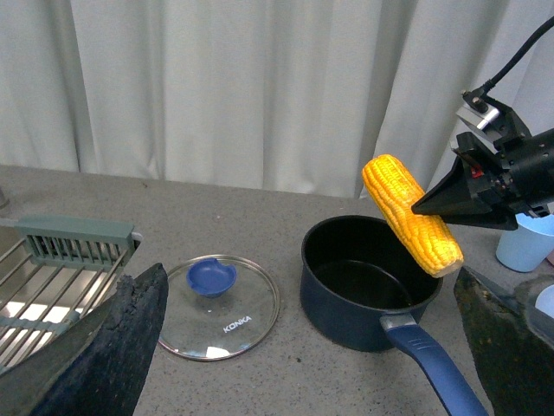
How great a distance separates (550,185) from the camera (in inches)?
9.95

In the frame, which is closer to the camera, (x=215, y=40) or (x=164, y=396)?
(x=164, y=396)

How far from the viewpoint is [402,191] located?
344 millimetres

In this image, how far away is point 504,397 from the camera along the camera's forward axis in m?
0.08

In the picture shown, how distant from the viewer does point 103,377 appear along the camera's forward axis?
2.71 inches

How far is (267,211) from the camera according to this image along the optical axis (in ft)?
2.14

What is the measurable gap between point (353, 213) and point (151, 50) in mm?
466

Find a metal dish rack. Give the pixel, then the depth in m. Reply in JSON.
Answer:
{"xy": [51, 277], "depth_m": 0.573}

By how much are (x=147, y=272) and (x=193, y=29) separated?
571 millimetres

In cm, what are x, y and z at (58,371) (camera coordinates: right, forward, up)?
(-3.9, 6.1, -2.8)

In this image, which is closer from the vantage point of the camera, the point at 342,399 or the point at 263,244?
the point at 342,399

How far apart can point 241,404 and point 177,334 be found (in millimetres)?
117

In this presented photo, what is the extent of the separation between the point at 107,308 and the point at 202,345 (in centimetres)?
35.7

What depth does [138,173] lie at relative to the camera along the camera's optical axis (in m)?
0.72

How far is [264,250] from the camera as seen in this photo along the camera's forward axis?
1.830 ft

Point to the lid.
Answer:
(221, 294)

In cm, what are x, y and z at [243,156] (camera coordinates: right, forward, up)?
(-6.4, 67.5, 11.1)

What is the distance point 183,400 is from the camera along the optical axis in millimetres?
350

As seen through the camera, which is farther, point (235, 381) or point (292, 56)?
point (292, 56)
